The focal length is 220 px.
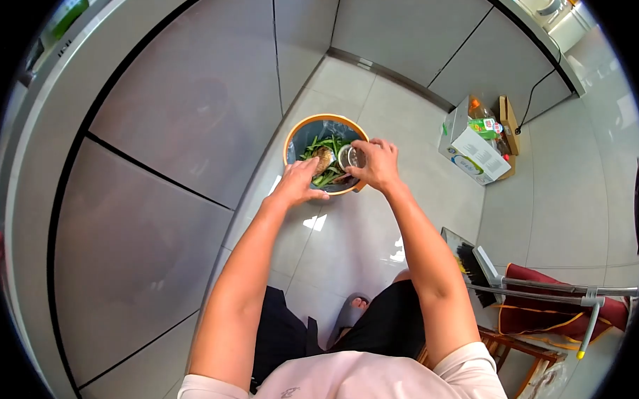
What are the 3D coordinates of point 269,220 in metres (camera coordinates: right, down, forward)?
(-0.095, 0.040, 0.405)

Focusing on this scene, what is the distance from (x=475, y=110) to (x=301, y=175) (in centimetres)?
91.0

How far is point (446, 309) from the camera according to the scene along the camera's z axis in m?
0.267

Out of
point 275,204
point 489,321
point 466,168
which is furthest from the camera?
point 466,168

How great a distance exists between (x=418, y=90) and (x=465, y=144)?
15.63 inches

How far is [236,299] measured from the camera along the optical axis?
0.284 meters

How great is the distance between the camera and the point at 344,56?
3.156 ft

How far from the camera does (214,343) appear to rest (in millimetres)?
210

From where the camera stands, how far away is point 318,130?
0.678 meters

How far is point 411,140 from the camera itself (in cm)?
94.0

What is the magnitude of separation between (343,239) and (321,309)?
28.3 cm

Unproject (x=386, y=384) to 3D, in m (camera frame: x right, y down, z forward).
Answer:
(0.091, 0.250, 0.200)

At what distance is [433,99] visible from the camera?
3.111ft

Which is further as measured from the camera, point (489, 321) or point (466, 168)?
point (466, 168)

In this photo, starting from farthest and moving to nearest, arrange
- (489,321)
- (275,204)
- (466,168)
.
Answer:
1. (466,168)
2. (489,321)
3. (275,204)

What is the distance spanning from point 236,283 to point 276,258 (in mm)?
488

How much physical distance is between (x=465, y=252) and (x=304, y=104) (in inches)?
36.00

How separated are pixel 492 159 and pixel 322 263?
0.907 m

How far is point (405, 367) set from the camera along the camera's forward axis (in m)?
0.235

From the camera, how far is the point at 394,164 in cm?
48.8

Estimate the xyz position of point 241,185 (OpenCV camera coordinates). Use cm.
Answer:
(-27.6, -4.9, 72.8)

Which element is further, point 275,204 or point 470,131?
point 470,131

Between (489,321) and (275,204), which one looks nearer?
(275,204)
